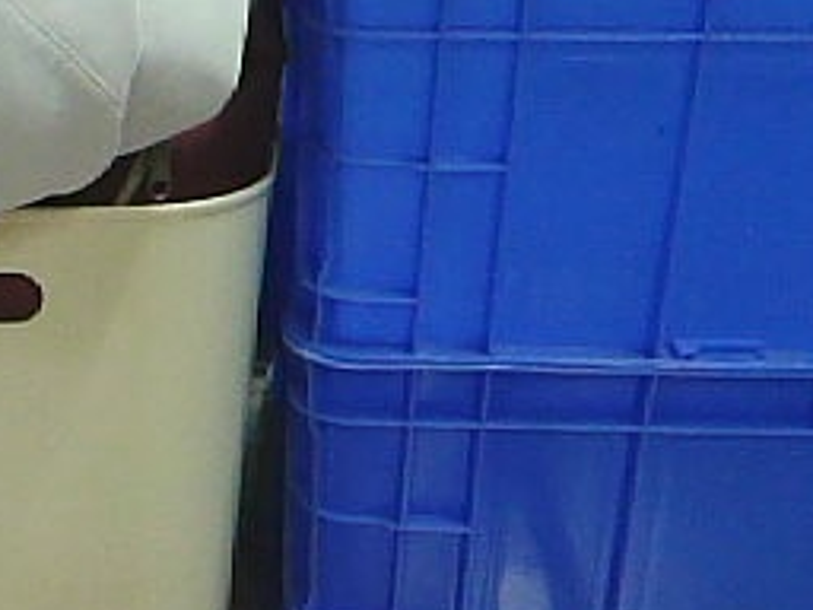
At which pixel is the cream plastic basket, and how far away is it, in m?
(17, 455), 0.626 m
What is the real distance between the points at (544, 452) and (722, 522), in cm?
8.5
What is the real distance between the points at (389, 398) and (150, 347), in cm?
10.0
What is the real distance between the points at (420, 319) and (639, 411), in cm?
9.8
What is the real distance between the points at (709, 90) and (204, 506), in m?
0.255
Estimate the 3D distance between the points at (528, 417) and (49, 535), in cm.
20.0
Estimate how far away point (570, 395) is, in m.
0.625
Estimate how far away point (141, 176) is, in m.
0.583
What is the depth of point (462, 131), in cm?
57.9
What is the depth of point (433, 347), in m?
0.612
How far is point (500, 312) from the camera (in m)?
0.605
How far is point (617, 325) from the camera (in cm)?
61.1
